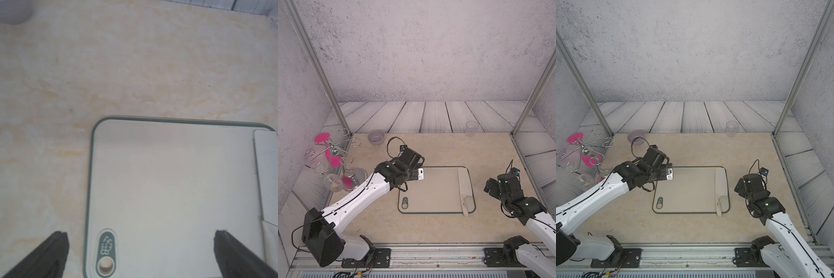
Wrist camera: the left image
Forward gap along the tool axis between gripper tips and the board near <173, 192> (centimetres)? 15.5 centimetres.
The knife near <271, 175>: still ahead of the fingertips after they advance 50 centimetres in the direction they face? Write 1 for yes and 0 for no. 0
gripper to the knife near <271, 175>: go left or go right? Right.
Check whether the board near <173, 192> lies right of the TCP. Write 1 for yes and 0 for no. 1
